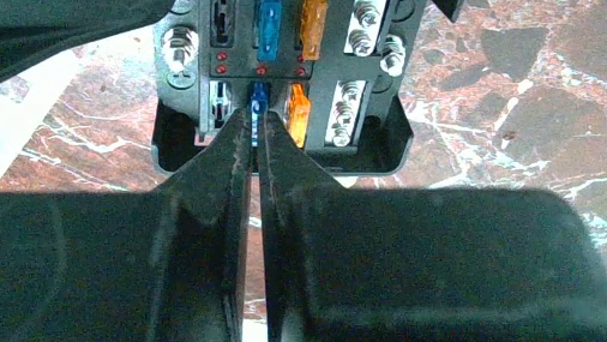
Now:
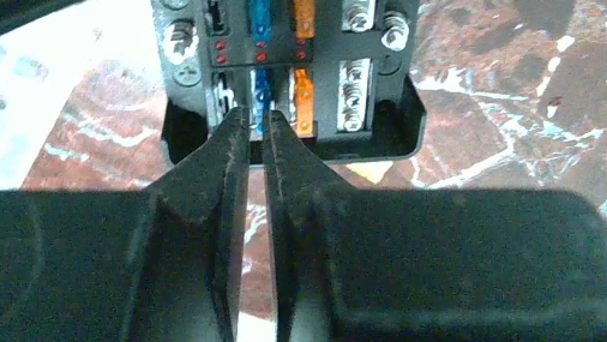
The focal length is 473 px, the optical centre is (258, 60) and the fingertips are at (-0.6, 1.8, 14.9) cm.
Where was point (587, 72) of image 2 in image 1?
[540, 112]
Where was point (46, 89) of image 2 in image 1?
[26, 102]
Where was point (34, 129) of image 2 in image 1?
[10, 136]
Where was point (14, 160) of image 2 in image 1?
out of view
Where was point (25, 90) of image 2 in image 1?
[4, 104]
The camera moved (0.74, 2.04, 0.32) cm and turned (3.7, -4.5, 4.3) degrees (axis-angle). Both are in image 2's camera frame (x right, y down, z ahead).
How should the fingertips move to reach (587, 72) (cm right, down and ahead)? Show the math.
Match in image 1: (540, 112)
Lens distortion: small
Without the rotation = (540, 112) rotated by (-3.7, 4.5, -4.3) degrees = (600, 123)
Shift in y = 123 - 72 = 51 px
Pixels from centre = 123 - 60 = 63 px
Depth = (focal length · move down - pixels from centre · move ahead) / shift = (473 · 2.04 - 63 · 0.32) / 51 = (964.92 - 20.16) / 51 = 944.76 / 51 = 18.5 cm
Right of the camera = (x - centre x) · depth / focal length = (587 - 258) · 18.5 / 473 = 12.9 cm
Down from the camera = (y - centre y) · depth / focal length = (72 - 60) · 18.5 / 473 = 0.5 cm
From the fingertips = (right, down, depth) - fingertips = (12.9, 0.5, 18.5) - (-0.6, 1.8, 14.9) = (13.5, -1.3, 3.6) cm
Between the fingers? no
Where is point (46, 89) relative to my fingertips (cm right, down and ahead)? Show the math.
Match in image 1: (26, 102)
Lens distortion: small
Without the rotation = (26, 102) rotated by (-3.7, 4.5, -4.3) degrees = (73, 147)
Shift in y = 147 - 89 = 58 px
Pixels from centre = 147 - 60 = 87 px
Depth = (focal length · move down - pixels from centre · move ahead) / shift = (473 · 2.04 - 87 · 0.32) / 58 = (964.92 - 27.84) / 58 = 937.08 / 58 = 16.2 cm
Right of the camera = (x - centre x) · depth / focal length = (46 - 258) · 16.2 / 473 = -7.3 cm
Down from the camera = (y - centre y) · depth / focal length = (89 - 60) · 16.2 / 473 = 1.0 cm
From the fingertips = (right, down, depth) - fingertips = (-7.3, 1.0, 16.2) - (-0.6, 1.8, 14.9) = (-6.7, -0.8, 1.3) cm
Between the fingers? no
